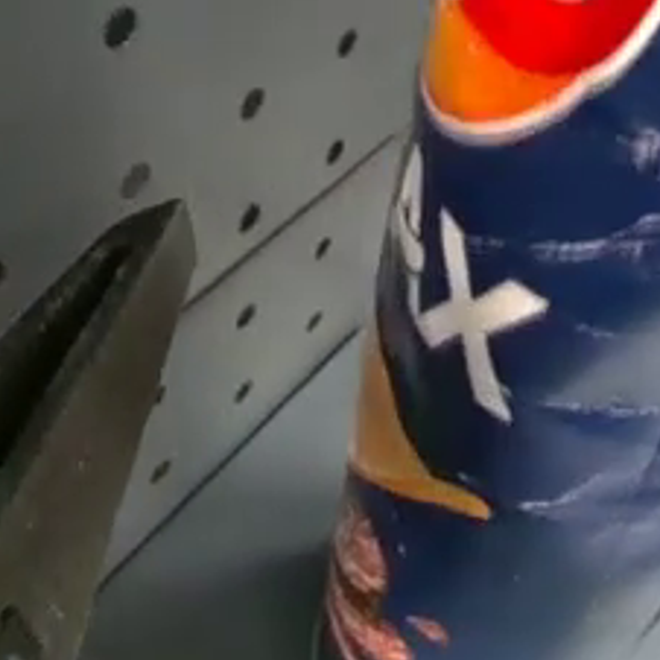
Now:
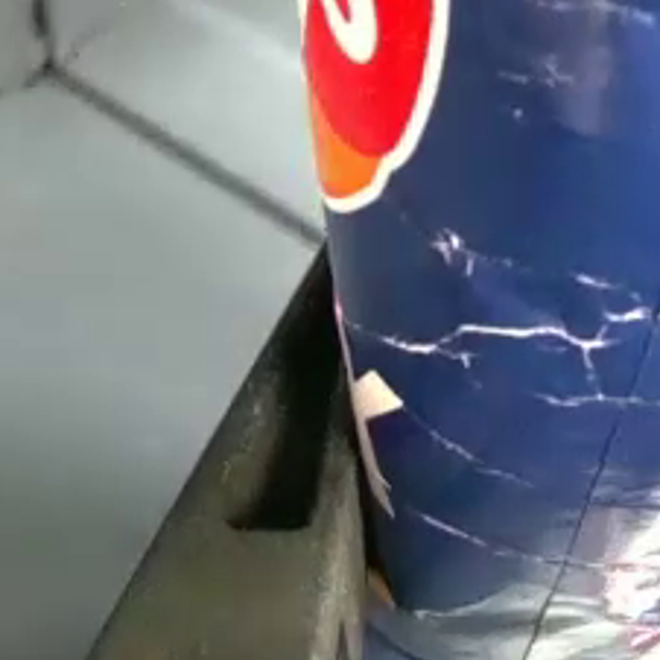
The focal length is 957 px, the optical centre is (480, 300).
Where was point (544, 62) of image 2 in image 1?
moved
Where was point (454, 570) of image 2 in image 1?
on the gripper
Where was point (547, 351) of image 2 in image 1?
on the gripper
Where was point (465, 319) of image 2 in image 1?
on the gripper
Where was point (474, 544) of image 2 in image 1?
on the gripper
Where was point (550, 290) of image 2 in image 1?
on the gripper
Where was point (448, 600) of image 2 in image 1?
on the gripper
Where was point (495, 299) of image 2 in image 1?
on the gripper
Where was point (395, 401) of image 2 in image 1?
on the gripper
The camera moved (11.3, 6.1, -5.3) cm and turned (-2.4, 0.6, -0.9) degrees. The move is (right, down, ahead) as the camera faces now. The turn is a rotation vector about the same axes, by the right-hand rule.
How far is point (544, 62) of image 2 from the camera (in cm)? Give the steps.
Same point in image 1: it moved, so can't triangulate
Estimated depth ~ 4.9 cm
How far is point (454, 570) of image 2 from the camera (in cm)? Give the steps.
Same point in image 1: it moves with the camera, so can't triangulate
Estimated depth ~ 8.9 cm
